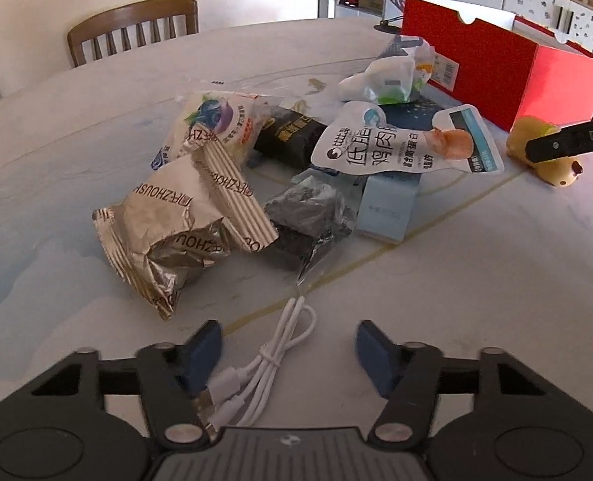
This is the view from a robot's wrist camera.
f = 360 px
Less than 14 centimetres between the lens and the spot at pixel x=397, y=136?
No
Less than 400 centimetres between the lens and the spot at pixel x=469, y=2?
Yes
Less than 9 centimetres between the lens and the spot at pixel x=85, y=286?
No
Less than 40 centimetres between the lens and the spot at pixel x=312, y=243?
Yes
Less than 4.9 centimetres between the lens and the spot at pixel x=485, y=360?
No
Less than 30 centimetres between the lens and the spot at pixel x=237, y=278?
Yes
